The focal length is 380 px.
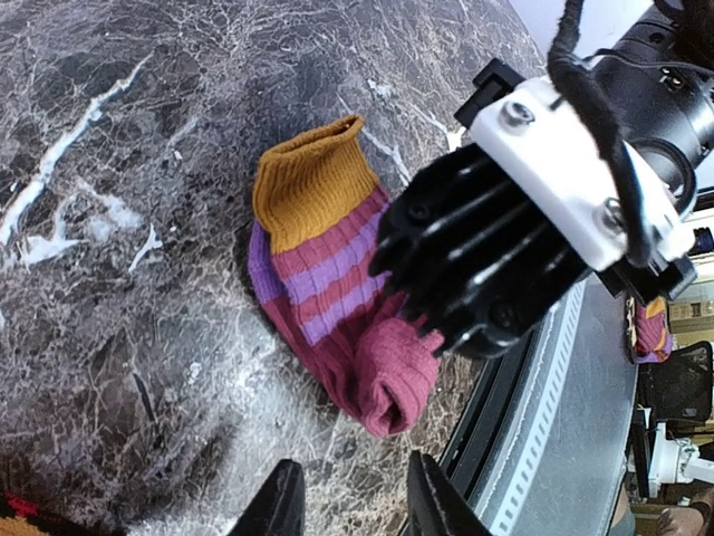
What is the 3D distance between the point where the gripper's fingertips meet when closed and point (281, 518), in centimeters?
3.2

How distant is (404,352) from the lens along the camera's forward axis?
134mm

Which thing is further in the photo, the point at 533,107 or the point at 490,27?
the point at 490,27

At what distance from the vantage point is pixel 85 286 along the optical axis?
10.3cm

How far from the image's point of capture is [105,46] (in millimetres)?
113

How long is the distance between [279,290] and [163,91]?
0.302ft

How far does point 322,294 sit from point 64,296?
91 millimetres

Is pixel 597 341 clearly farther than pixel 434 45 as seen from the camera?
Yes

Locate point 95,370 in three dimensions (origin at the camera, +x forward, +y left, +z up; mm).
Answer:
(101, 81, -32)

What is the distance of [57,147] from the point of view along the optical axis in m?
0.100

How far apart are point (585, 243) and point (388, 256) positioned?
0.034 metres

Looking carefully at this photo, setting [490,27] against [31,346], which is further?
[490,27]

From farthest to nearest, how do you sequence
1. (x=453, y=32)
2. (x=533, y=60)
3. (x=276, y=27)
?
(x=533, y=60), (x=453, y=32), (x=276, y=27)

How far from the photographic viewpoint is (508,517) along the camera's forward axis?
0.750 feet

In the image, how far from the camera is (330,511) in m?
0.146

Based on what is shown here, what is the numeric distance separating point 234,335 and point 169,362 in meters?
0.027

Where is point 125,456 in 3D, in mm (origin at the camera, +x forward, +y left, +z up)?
(101, 73, -61)

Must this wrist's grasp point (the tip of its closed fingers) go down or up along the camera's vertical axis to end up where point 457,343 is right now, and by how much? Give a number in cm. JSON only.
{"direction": "up", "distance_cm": 4.0}

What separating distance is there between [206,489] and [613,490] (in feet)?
2.095

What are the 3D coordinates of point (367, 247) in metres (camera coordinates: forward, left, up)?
(0.155, -0.008, 0.009)

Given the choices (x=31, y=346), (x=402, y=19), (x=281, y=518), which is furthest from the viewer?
(x=402, y=19)

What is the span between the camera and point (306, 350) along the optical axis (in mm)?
143

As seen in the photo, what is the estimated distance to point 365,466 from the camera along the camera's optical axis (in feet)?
0.530

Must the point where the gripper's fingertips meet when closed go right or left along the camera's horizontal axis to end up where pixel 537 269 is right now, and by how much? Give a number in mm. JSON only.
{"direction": "right", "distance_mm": 27}

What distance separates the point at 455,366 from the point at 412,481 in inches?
5.48

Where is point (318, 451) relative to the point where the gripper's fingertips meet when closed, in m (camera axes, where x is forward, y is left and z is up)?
(0.058, 0.014, -0.024)

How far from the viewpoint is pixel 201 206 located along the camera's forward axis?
0.133 meters
